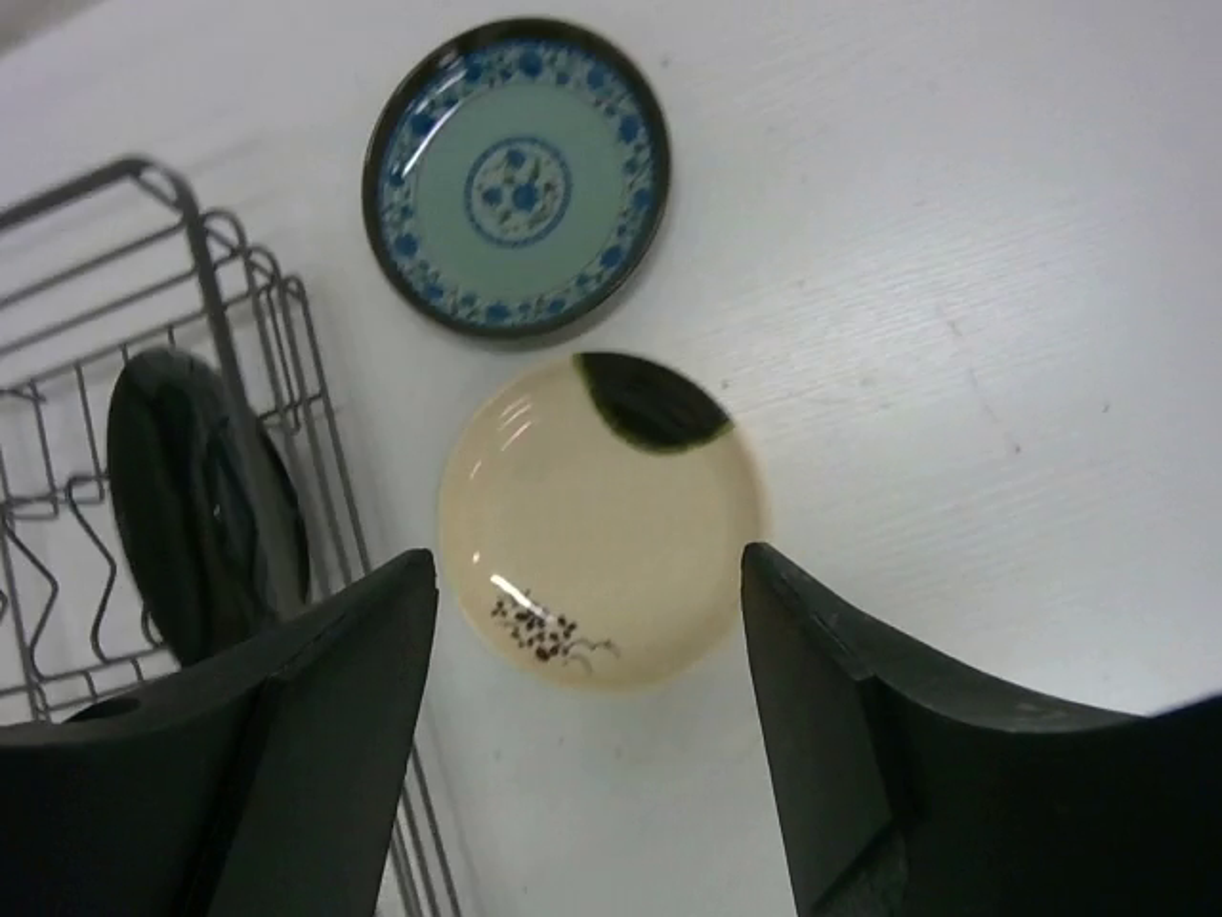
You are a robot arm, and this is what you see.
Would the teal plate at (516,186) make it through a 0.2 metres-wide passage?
Yes.
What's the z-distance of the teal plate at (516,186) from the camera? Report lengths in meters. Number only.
0.360
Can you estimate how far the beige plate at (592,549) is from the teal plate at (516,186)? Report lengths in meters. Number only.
0.176
